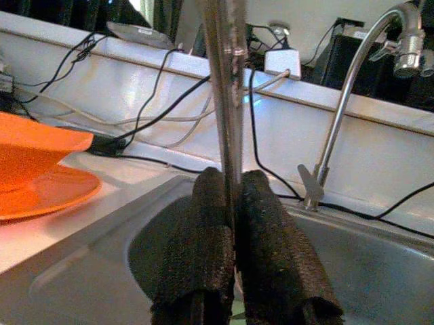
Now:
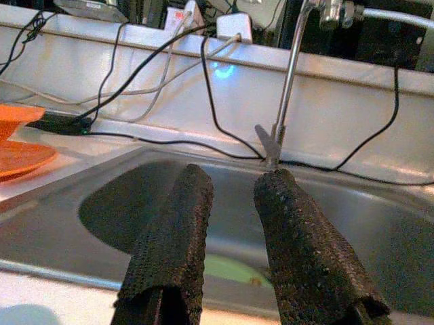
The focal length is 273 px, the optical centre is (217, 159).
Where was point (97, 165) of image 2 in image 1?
[140, 198]
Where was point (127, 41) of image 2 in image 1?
[173, 68]
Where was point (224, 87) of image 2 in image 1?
[266, 120]
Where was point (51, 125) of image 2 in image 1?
hidden
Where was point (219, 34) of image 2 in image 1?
[267, 69]
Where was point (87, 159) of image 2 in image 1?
[128, 188]
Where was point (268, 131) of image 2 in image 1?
[310, 171]
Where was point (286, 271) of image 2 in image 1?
on the gripper
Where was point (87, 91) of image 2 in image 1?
[125, 113]
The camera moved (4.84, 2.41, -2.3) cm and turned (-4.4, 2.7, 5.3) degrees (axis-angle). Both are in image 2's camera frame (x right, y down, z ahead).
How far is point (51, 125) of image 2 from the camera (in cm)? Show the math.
Match in image 1: hidden, so can't triangulate
Estimated depth ≈ 53.4 cm
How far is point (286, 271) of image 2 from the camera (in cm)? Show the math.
Match in image 1: it moves with the camera, so can't triangulate
Estimated depth ≈ 7.2 cm
